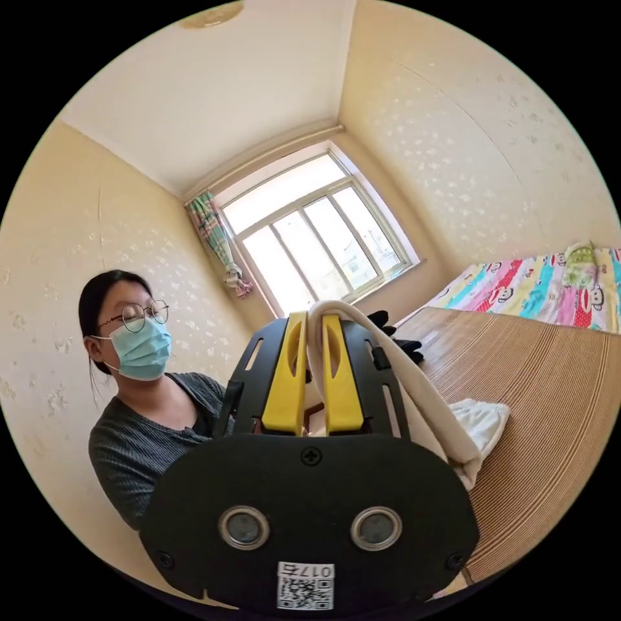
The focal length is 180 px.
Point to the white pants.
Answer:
(479,417)

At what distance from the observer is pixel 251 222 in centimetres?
219.6

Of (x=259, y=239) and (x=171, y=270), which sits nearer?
(x=171, y=270)

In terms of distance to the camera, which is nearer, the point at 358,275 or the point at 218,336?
the point at 218,336

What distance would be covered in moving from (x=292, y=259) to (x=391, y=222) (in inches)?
54.74

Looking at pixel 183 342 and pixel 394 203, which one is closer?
pixel 183 342

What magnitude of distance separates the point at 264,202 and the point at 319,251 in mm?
1054

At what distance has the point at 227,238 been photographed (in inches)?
78.87

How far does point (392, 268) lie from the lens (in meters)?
2.192

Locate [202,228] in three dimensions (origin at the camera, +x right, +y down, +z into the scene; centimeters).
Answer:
(-136.5, -110.6, 187.4)

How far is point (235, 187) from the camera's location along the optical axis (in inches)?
77.19

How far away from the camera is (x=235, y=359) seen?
148.4cm

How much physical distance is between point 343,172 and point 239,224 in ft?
5.456

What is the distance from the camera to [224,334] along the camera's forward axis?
151.1 cm

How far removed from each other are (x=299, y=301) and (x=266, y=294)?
42.9 centimetres

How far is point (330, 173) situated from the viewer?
2.120 meters

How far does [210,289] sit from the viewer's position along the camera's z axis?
166.1 cm

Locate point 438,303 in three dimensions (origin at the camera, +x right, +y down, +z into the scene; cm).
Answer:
(110.6, -11.3, 135.1)
